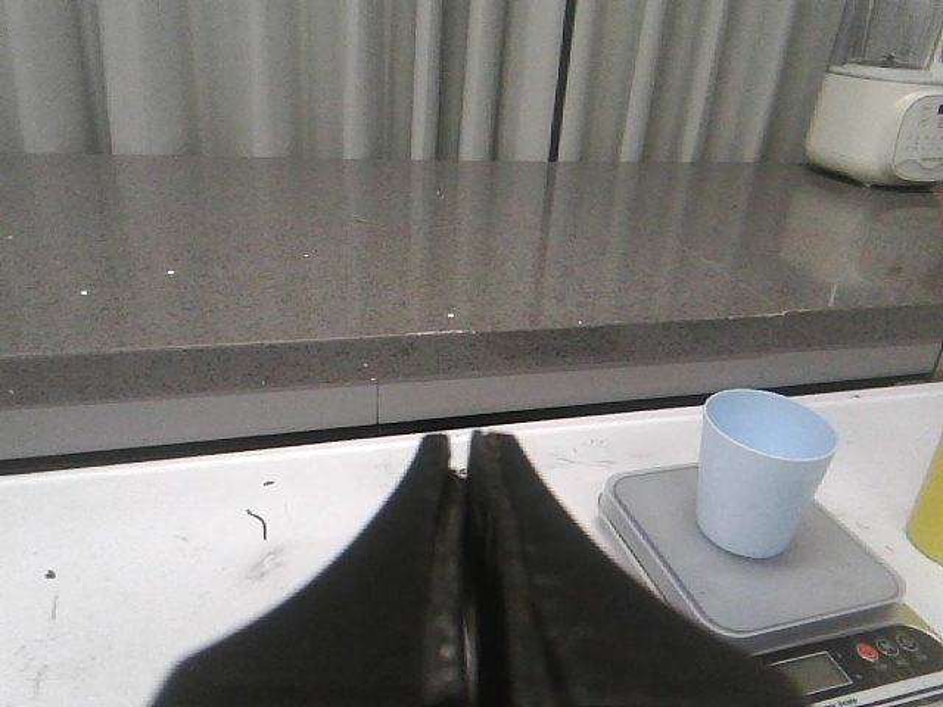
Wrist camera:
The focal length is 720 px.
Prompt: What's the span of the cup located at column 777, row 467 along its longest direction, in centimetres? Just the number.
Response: 10.0

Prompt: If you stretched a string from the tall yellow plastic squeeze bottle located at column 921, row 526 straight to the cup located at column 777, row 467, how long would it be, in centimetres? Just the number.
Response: 19.5

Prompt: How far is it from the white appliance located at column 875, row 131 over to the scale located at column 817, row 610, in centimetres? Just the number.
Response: 94.5

